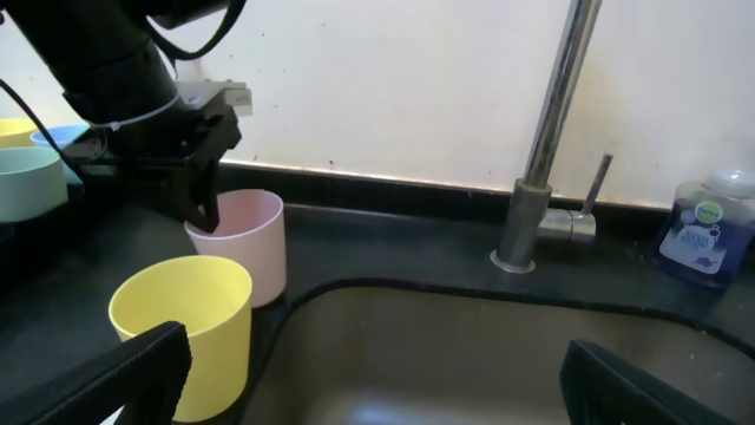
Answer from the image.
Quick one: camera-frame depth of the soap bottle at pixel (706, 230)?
38.1 cm
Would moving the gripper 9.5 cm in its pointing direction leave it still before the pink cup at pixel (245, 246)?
Yes
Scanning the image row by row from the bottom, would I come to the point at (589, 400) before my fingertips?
Yes
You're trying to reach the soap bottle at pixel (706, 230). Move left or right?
Right
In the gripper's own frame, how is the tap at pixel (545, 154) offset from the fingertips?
15.2 cm right, then 4.5 cm down, then 27.1 cm forward
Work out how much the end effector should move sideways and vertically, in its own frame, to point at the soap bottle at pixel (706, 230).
32.3 cm right, then 11.9 cm down
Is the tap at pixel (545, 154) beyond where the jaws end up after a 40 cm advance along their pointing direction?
No
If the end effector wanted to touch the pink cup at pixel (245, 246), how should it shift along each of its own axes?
10.2 cm left, then 8.6 cm down, then 17.4 cm forward
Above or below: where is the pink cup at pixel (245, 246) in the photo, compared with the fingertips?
Above
